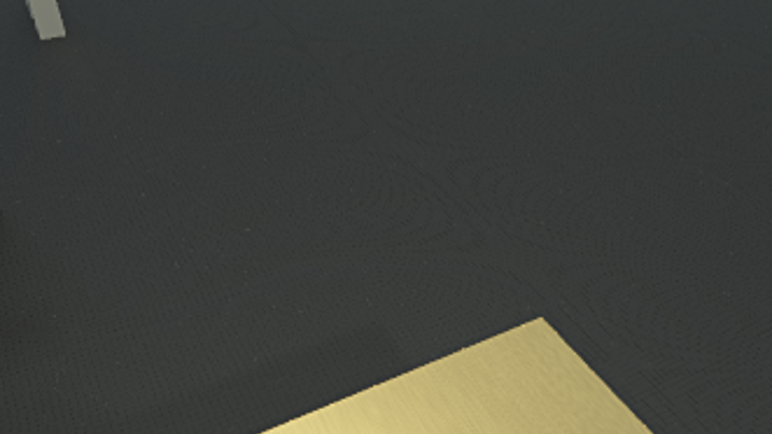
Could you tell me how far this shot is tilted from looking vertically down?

54 deg

